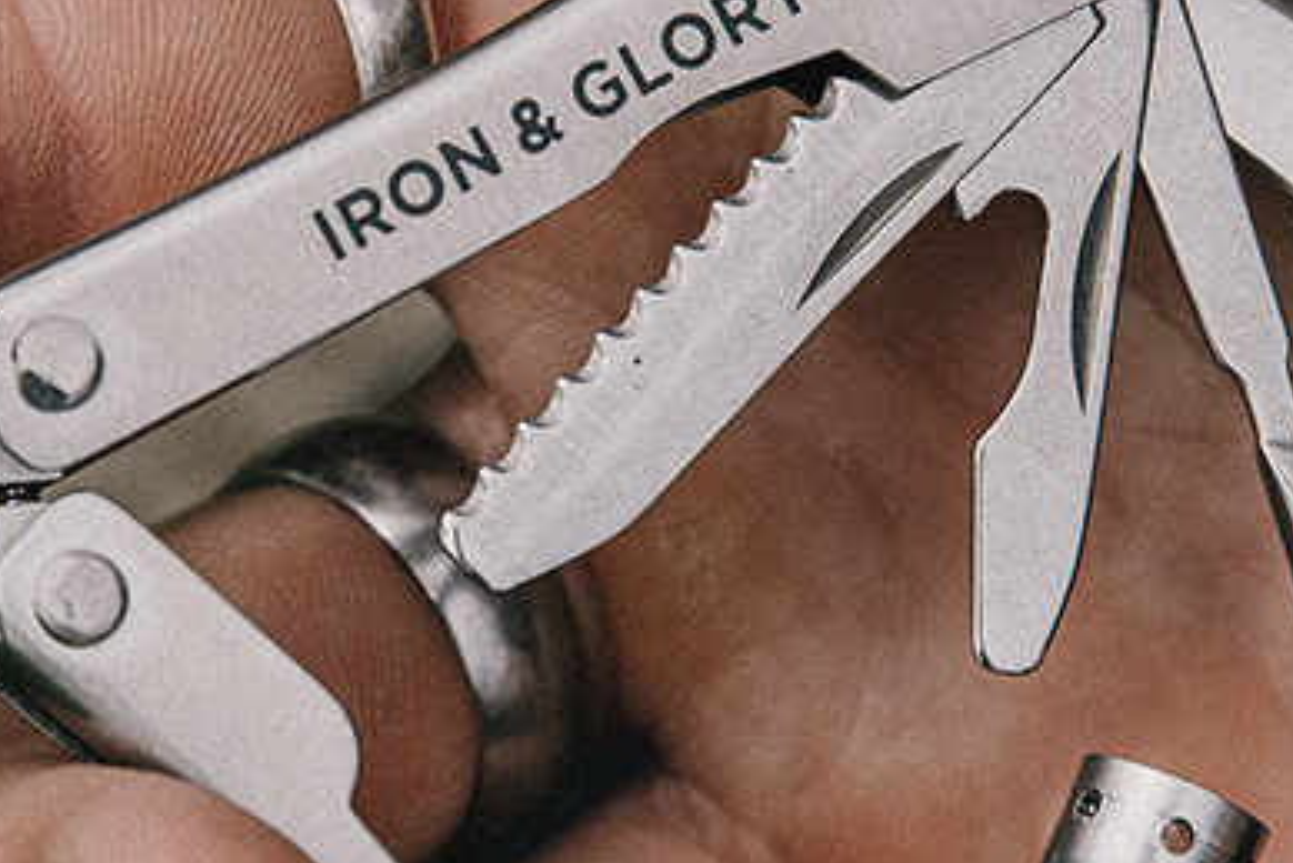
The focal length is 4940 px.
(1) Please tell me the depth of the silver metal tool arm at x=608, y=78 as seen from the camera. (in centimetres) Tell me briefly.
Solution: The camera is separated from the silver metal tool arm at x=608, y=78 by 23.9 centimetres.
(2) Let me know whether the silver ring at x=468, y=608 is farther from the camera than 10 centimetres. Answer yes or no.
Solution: yes
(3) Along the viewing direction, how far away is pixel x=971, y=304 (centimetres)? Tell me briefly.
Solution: In this image, the depth of pixel x=971, y=304 is roughly 26.1 centimetres.
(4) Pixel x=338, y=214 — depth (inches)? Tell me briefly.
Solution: Seen from the camera, pixel x=338, y=214 lies at a depth of 9.3 inches.
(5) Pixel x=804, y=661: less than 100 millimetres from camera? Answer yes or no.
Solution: no
